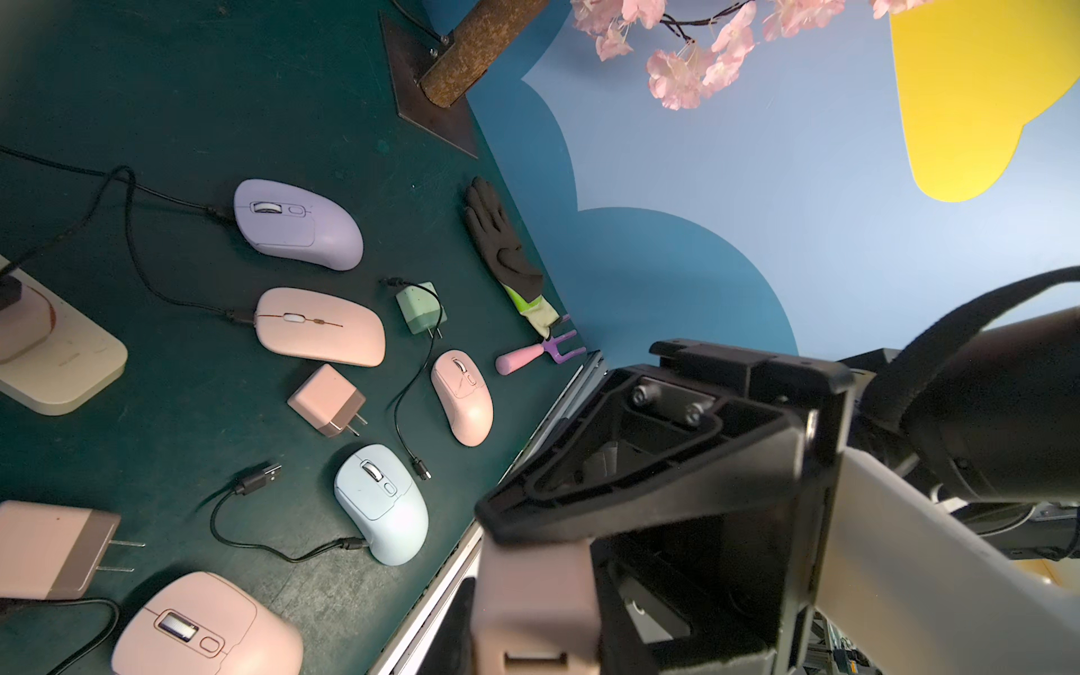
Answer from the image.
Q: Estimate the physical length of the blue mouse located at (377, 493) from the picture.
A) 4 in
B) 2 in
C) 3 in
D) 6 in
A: A)
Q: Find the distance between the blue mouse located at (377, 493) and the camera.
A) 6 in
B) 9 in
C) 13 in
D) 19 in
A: C)
